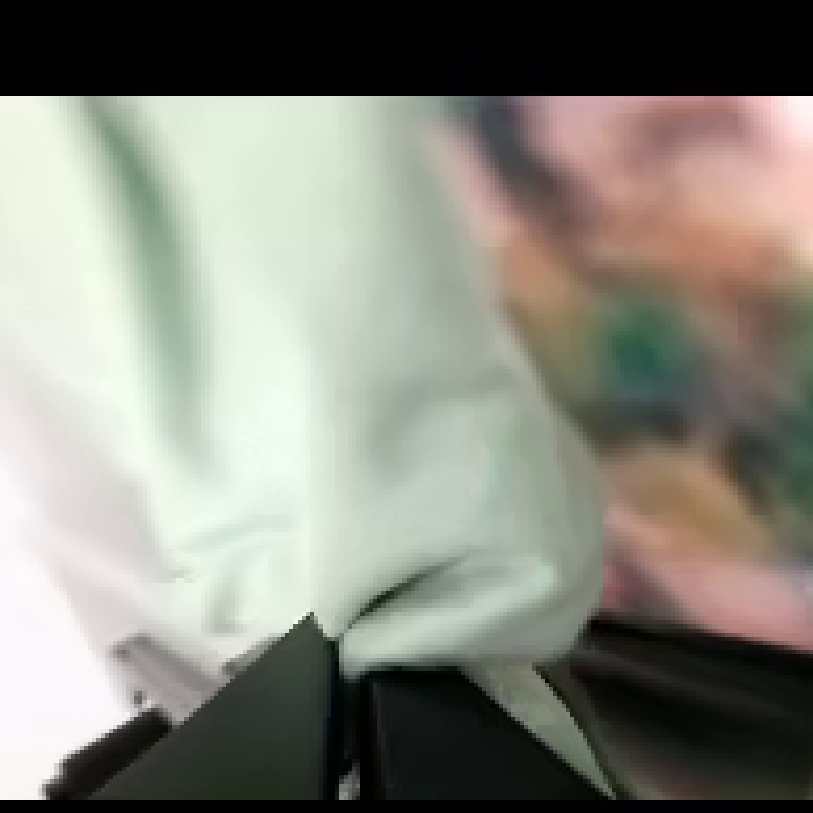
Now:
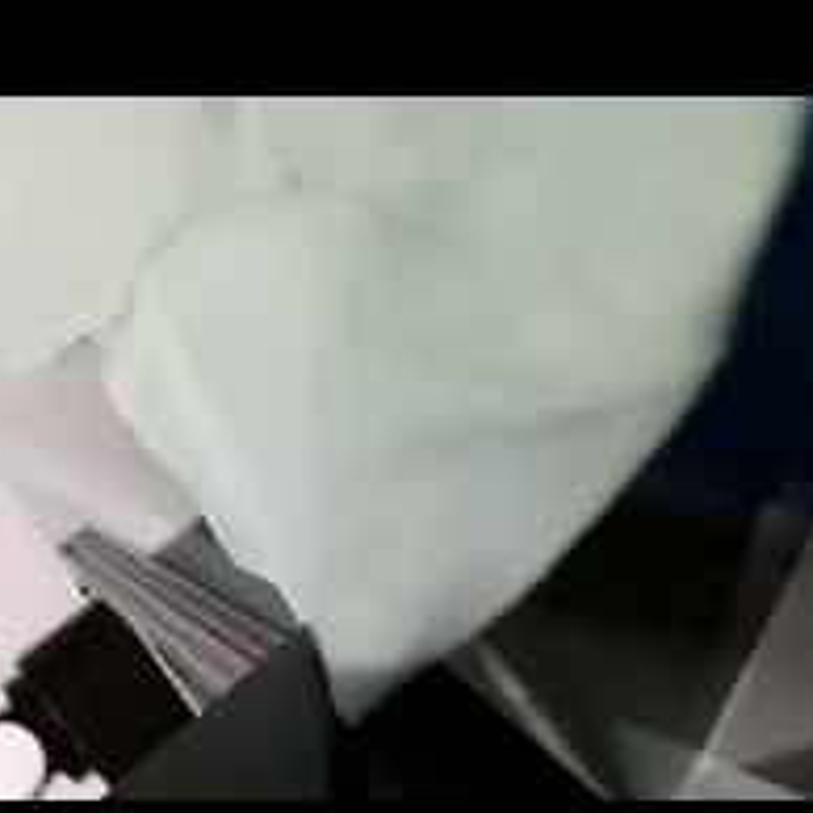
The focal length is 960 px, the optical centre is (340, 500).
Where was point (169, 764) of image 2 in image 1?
on the gripper
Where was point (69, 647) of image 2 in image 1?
[116, 758]
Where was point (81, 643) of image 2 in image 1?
[130, 755]
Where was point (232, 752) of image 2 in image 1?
on the gripper
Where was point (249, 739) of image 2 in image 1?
on the gripper
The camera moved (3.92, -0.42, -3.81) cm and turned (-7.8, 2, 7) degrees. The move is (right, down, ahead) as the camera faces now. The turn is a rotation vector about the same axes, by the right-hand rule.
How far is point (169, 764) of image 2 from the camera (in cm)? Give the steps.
Match in image 1: it moves with the camera, so can't triangulate
Estimated depth ≈ 12.8 cm
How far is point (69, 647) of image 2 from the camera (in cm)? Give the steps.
Match in image 1: (116, 758)
Lens distortion: small
Corrected for the turn = (116, 758) rotated by (7.8, -2, -7) degrees = (112, 650)
Parallax in x = 112 - 69 = 43 px
Pixels from centre = 112 - 340 = -228 px
Depth = (focal length * move right - pixels from centre * move ahead) / parallax = (960 * 3.92 - (-228) * (-3.81)) / 43 = (3763.2 - 868.68) / 43 = 2894.52 / 43 = 67.3 cm
